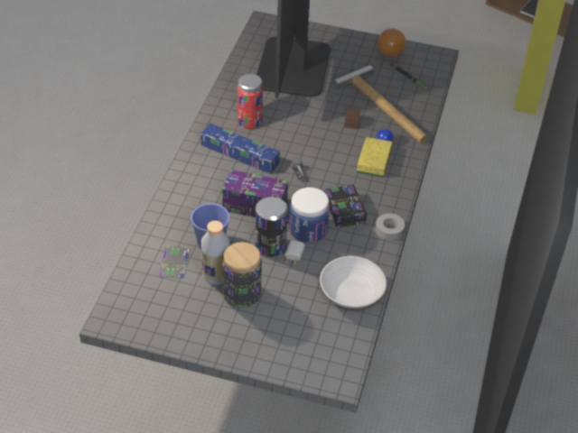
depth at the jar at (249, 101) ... 2.46 metres
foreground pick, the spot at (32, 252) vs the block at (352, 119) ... the block at (352, 119)
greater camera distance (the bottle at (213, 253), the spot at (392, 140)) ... the spot at (392, 140)
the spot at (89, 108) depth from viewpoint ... 3.66 metres
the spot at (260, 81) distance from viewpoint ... 2.46 metres
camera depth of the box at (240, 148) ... 2.43 metres
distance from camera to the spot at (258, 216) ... 2.17 metres
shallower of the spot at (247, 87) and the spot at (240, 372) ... the spot at (240, 372)
